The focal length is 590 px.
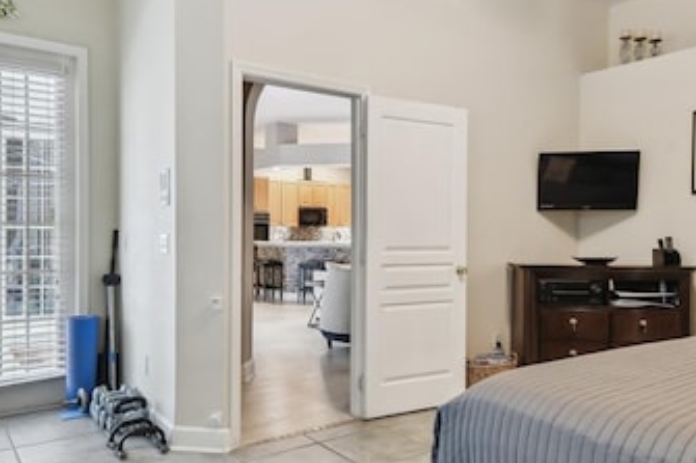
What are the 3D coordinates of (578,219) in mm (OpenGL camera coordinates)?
(2037, 104, -5154)

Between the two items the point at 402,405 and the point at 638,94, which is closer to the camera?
the point at 402,405

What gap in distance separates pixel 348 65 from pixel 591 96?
8.25ft

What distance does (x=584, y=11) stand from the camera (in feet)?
17.2

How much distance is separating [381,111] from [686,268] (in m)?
2.52

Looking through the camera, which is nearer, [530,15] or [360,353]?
[360,353]

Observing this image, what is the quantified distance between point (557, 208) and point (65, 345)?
3880mm

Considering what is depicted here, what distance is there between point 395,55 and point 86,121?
7.20 feet

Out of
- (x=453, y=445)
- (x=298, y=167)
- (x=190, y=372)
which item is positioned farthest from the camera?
(x=298, y=167)

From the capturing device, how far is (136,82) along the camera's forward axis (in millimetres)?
3876

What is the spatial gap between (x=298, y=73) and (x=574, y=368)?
2.54m

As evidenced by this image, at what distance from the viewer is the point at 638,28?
17.0 ft

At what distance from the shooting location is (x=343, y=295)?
19.0 feet

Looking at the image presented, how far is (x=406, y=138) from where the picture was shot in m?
3.95

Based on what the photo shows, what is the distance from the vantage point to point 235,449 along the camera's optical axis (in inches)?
127

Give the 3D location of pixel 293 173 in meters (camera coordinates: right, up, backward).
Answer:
(-1.17, 1.25, -12.82)

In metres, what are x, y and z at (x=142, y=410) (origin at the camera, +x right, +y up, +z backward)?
(-1.22, -1.07, -3.48)

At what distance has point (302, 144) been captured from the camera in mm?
11655

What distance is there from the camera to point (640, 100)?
4802mm

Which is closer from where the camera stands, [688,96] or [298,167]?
[688,96]

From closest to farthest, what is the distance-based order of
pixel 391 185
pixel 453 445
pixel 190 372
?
1. pixel 453 445
2. pixel 190 372
3. pixel 391 185

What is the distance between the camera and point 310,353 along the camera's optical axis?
19.2 ft

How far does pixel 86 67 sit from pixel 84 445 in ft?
8.26
